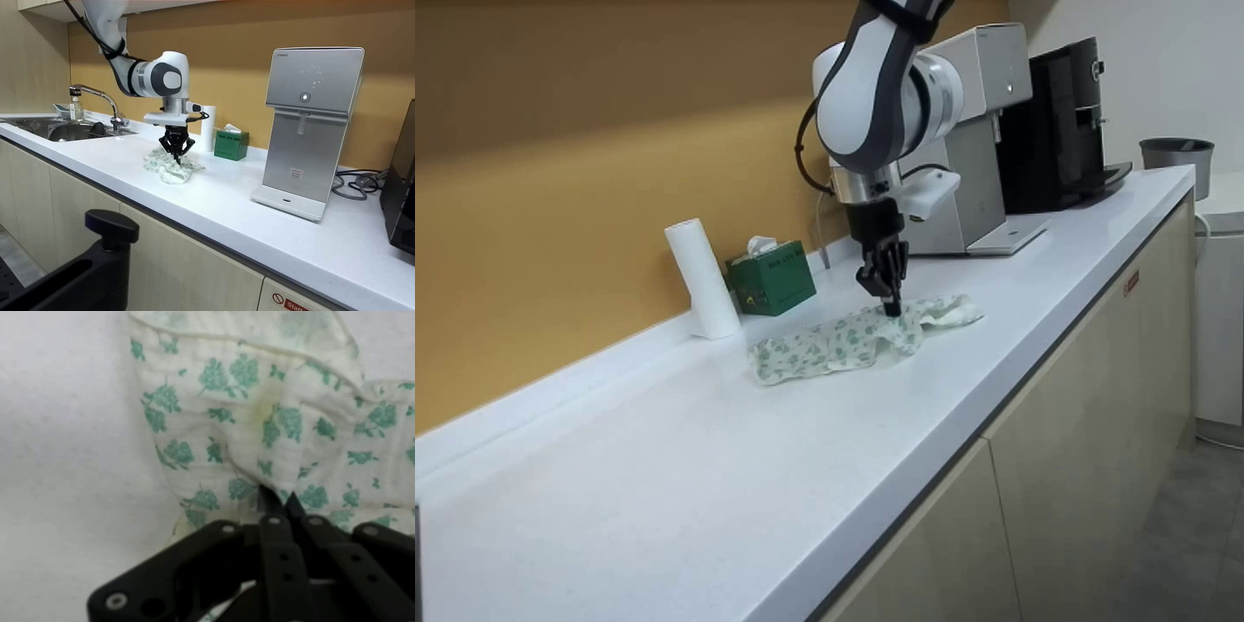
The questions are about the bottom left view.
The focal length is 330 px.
[request] Say the depth of the towel at pixel [302, 442]. Reply in plain English.
[reply] That's 14.9 centimeters.
[request] How far is the towel at pixel [302, 442] away from the surface at [12, 521]? Reply in plain English.
[reply] It comes to 18.8 centimeters.
[request] From the camera's point of view, is the surface at [66, 598] or the surface at [135, 603] farther away? Reply in plain English.
[reply] My answer is the surface at [66, 598].
[request] Tell me how far it is between the surface at [276, 428] and the surface at [287, 497]. Reply in plain English.
[reply] That's roughly 3.2 centimeters.
[request] Which is more close to camera, the surface at [212, 337] or the surface at [32, 582]? Reply in plain English.
[reply] The surface at [212, 337] sits closer.
[request] Give the depth of the surface at [287, 497] relative to the camera. Reply in plain English.
[reply] About 14.9 centimeters.
[request] Give the 3D distance separating the surface at [135, 603] and the surface at [32, 582]. Reply in plain English.
[reply] Around 19.2 centimeters.
[request] For the surface at [12, 521] and the surface at [276, 428], which is farther from the camera? Reply in plain English.
[reply] The surface at [12, 521] is more distant.
